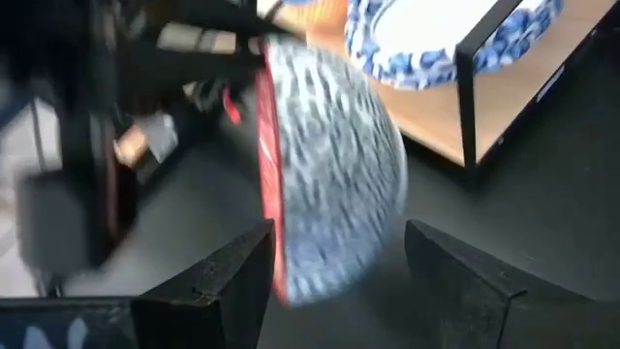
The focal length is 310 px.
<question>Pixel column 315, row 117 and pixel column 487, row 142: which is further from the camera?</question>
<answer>pixel column 487, row 142</answer>
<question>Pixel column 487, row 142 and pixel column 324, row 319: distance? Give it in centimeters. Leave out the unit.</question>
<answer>22.6</answer>
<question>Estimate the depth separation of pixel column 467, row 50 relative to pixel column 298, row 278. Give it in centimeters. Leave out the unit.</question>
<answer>3.1</answer>
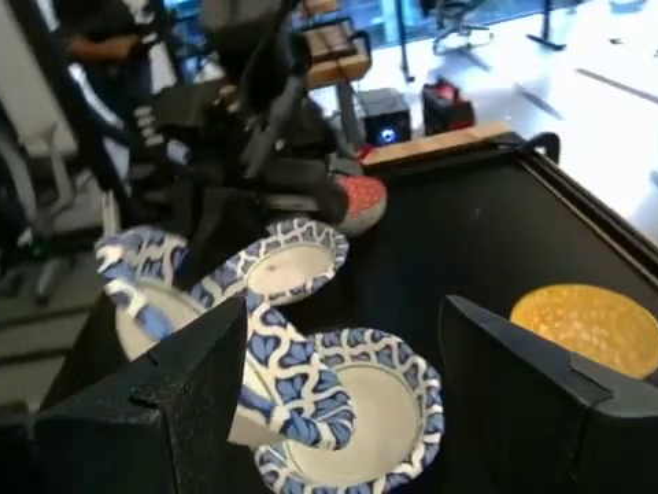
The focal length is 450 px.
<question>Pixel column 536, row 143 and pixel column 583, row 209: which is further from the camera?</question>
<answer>pixel column 536, row 143</answer>
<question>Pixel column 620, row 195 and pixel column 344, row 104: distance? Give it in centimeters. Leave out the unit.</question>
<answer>139.8</answer>
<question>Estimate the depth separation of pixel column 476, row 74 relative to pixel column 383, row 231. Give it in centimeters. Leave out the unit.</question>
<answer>310.7</answer>
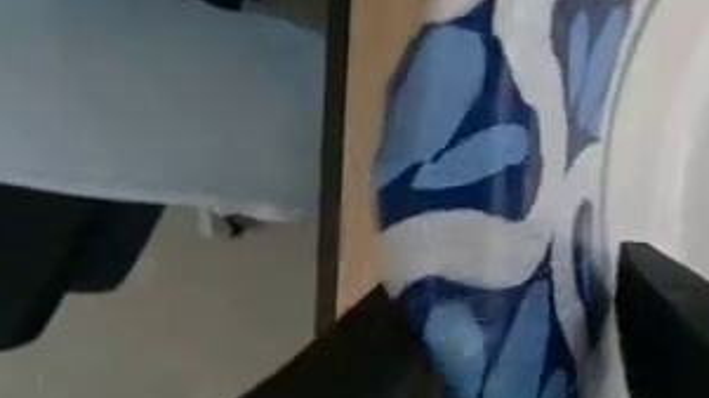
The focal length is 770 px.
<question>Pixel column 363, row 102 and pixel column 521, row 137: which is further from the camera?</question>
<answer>pixel column 363, row 102</answer>
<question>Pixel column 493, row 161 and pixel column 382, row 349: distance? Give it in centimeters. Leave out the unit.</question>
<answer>2.2</answer>
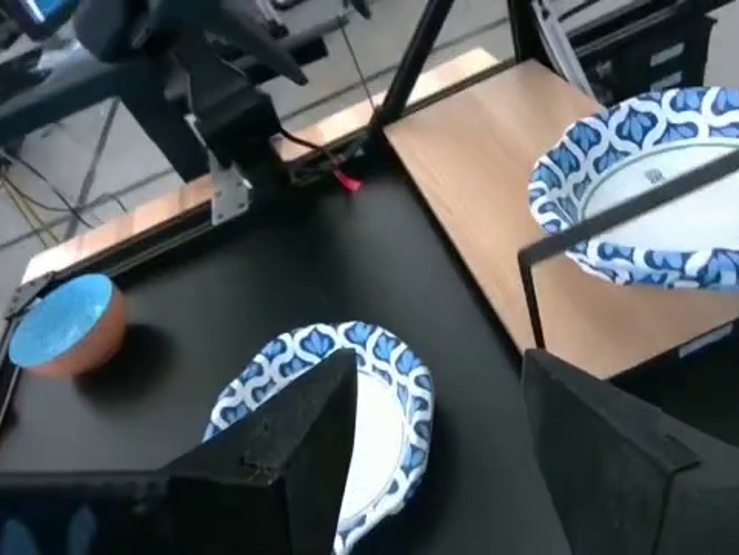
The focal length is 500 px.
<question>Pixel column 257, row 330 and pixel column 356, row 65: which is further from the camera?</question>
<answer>pixel column 356, row 65</answer>
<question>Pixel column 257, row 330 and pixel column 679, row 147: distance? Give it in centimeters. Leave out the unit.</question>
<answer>39.9</answer>
